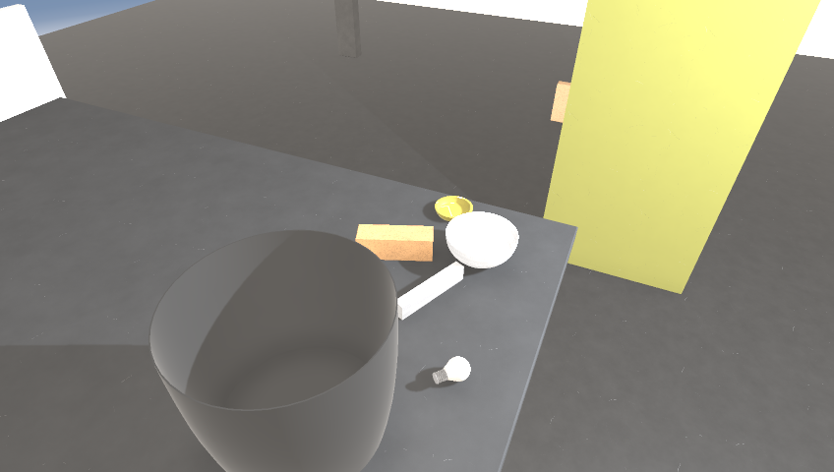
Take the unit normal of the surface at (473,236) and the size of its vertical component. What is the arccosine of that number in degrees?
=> 44
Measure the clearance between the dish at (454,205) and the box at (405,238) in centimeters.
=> 6.5
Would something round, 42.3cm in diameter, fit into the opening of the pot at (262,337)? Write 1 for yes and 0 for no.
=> 0
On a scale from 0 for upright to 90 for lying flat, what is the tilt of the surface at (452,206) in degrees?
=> 87
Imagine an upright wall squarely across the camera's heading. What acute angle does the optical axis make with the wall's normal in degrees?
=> 39
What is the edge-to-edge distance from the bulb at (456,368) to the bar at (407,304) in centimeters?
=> 9.7
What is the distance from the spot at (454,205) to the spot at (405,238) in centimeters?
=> 16.6
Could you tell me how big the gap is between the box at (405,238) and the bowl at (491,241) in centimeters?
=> 1.9
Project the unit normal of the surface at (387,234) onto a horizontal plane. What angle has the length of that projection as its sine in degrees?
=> 2
